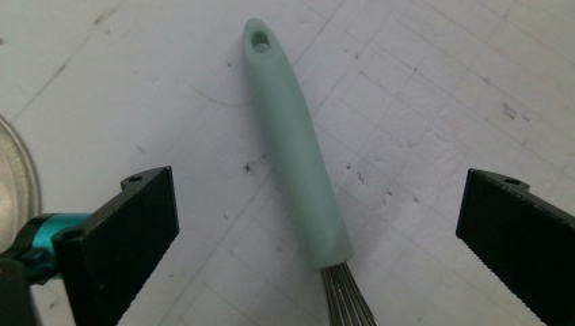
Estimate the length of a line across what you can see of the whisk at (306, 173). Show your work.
Physical span ≈ 2.2 cm
Opposite edges: (279, 182), (324, 168)
Span in pixels = √((324 − 279)² + (182 − 168)²) = 47 px
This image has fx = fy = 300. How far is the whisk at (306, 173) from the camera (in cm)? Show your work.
Distance = focal length × physical span / span in pixels = 300 × 2.2 / 47 = 14.0 cm
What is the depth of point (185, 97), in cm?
15.8
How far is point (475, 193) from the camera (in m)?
0.09
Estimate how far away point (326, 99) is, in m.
0.16
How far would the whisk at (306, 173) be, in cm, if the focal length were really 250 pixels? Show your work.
Distance = focal length × physical span / span in pixels = 250 × 2.2 / 47 = 11.7 cm
